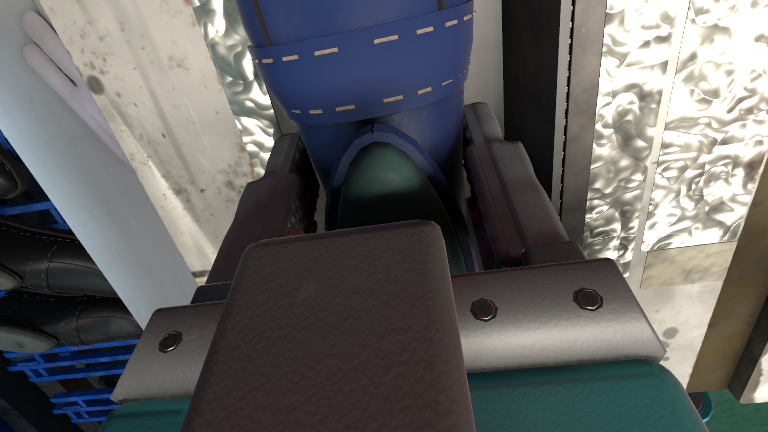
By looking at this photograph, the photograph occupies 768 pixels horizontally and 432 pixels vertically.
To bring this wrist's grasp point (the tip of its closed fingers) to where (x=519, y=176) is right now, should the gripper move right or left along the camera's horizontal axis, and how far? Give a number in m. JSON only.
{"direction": "right", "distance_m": 0.038}

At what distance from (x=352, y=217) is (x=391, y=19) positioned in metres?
0.059

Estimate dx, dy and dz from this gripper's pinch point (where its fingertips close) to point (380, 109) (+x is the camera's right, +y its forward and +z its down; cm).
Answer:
(-0.1, -4.2, -0.4)

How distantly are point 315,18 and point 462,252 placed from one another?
0.087 metres

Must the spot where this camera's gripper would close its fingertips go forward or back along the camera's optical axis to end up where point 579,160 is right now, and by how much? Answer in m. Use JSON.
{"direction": "forward", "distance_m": 0.072}

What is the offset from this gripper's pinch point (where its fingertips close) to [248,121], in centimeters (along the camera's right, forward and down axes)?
(-8.0, 6.9, -2.8)

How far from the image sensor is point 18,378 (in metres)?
0.812

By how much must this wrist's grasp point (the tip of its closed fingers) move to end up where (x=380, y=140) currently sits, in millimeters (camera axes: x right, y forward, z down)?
(-1, -47, 6)

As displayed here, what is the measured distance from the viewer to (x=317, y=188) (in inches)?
6.42

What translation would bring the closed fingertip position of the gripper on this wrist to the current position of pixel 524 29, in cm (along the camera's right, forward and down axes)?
(8.2, 6.7, -8.1)

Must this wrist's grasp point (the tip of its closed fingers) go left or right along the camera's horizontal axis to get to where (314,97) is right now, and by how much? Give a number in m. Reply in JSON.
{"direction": "left", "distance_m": 0.022}

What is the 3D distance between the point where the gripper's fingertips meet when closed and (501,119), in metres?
0.155

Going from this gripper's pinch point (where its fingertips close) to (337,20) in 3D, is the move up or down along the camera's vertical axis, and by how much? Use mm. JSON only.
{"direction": "up", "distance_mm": 30}

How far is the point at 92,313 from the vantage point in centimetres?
59.0

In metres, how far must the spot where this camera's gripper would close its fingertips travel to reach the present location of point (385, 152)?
0.050

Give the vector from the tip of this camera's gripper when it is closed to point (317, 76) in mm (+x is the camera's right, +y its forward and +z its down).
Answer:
(-20, -42, -14)

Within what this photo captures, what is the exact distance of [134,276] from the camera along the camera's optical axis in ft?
1.431

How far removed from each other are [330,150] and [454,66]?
47 mm

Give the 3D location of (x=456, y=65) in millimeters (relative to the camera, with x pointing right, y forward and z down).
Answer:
(23, 119, -47)

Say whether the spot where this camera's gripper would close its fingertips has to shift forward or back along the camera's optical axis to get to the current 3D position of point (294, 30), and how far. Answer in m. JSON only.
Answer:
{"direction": "back", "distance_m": 0.041}
